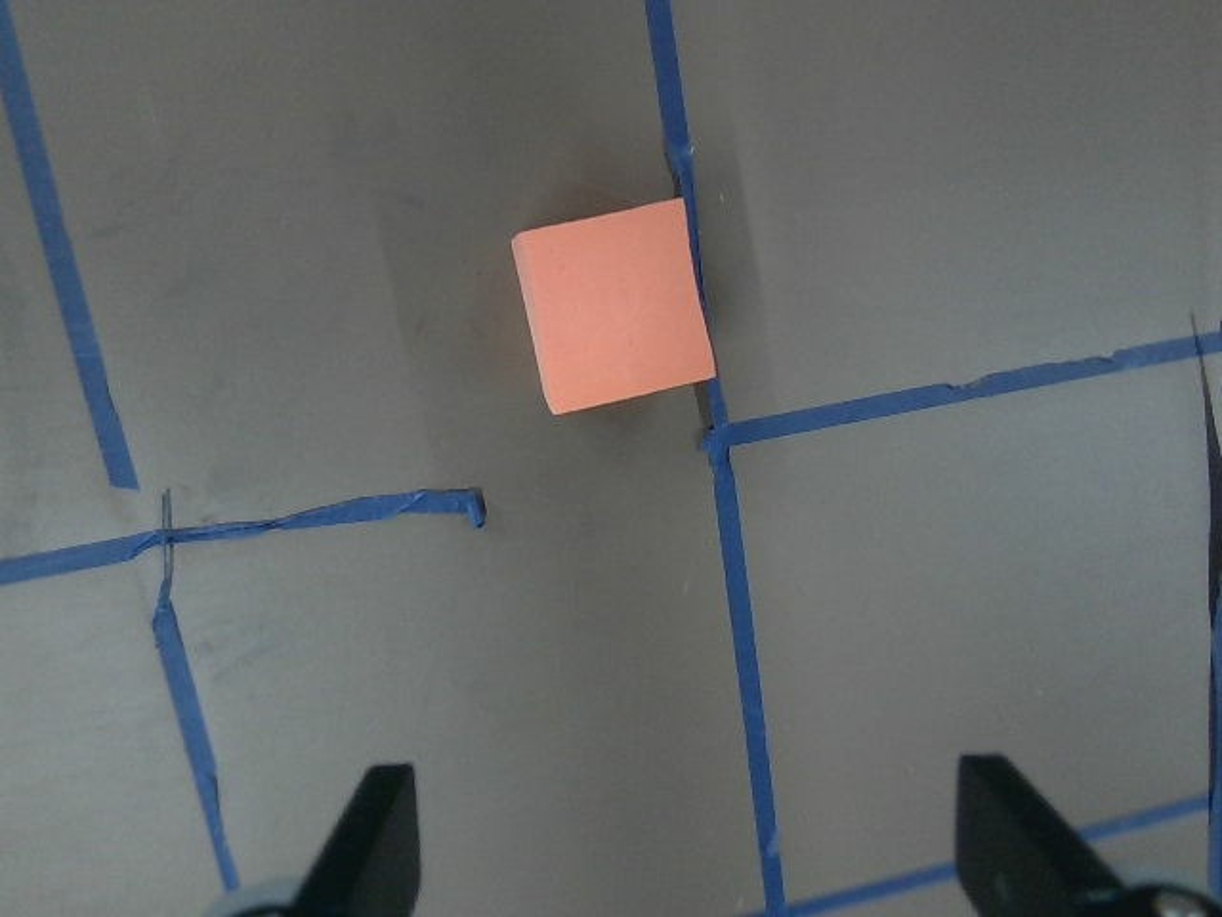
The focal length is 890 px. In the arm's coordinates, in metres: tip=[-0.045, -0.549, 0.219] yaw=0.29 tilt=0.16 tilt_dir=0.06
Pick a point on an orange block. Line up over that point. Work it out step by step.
Orange block: at (608, 281)
Where the gripper would land: (568, 527)
Gap right in the picture ≈ 0.010 m
Gap up in the picture ≈ 0.098 m
Picture right, in the arm's axes = (cos(yaw), sin(yaw)) = (cos(0.29), sin(0.29)) = (0.958, 0.286)
Picture up, in the arm's axes = (-sin(yaw), cos(yaw)) = (-0.286, 0.958)
Move = gap right · picture right + gap up · picture up = 0.010 · (0.958, 0.286) + 0.098 · (-0.286, 0.958) = (-0.018, 0.097) m
Target = tip + move = (-0.045, -0.549) + (-0.018, 0.097) = (-0.063, -0.452) m
Length of the move = √((-0.018)² + 0.097²) = 0.099 m
Lined up before the move (within 0.02 m)? 0.099 ≥ 0.02, so no
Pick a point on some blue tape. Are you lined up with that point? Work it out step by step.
Blue tape: at (14, 85)
Where the gripper would land: (568, 527)
Gap right in the picture ≈ -0.195 m
Gap up in the picture ≈ 0.173 m
Picture right, in the arm's axes = (cos(yaw), sin(yaw)) = (cos(0.29), sin(0.29)) = (0.958, 0.286)
Picture up, in the arm's axes = (-sin(yaw), cos(yaw)) = (-0.286, 0.958)
Move = gap right · picture right + gap up · picture up = -0.195 · (0.958, 0.286) + 0.173 · (-0.286, 0.958) = (-0.236, 0.110) m
Target = tip + move = (-0.045, -0.549) + (-0.236, 0.110) = (-0.281, -0.439) m
Length of the move = √((-0.236)² + 0.110²) = 0.260 m
Lined up (within 0.02 m)? 0.260 ≥ 0.02, so no
